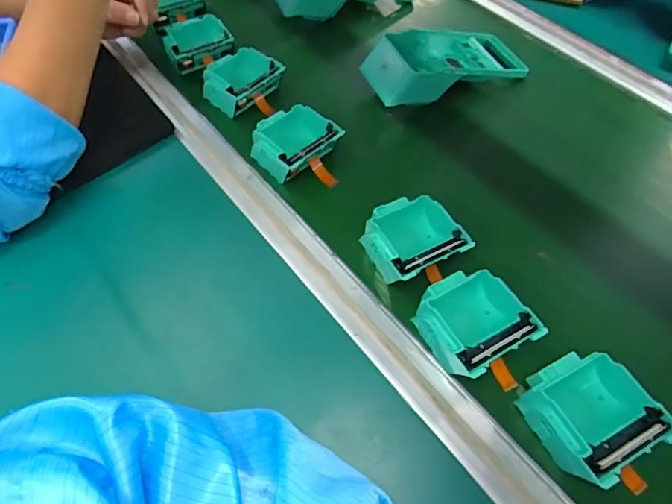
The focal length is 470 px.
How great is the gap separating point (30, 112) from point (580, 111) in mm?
569

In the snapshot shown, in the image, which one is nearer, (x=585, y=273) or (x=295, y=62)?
(x=585, y=273)

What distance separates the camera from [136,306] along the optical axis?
1.331 ft

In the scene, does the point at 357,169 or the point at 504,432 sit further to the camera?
the point at 357,169

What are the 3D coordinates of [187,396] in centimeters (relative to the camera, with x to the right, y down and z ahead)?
(-11.3, 10.9, 35.7)

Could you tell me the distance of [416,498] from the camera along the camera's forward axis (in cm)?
32.1

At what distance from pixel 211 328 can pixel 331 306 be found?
10.3cm

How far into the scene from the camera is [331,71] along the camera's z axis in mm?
587

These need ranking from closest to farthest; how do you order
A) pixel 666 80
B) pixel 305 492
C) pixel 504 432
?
pixel 305 492
pixel 504 432
pixel 666 80

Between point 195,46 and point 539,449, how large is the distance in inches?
21.36

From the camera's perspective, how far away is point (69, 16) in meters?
0.408

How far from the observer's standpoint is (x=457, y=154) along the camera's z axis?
50.0cm

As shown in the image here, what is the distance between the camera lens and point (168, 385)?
36.1 cm

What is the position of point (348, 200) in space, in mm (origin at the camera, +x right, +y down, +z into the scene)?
(12, -52, 475)

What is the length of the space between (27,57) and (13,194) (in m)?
0.117

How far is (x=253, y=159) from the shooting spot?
1.642 feet

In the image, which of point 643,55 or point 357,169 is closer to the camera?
point 357,169

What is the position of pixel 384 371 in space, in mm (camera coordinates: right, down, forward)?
(39, 95, 373)

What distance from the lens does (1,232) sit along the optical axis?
0.428m

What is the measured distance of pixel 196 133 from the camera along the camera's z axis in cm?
52.2

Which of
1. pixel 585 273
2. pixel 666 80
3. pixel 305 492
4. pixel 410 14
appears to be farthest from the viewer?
pixel 410 14

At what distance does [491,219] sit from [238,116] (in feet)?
0.996

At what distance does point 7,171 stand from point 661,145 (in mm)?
657
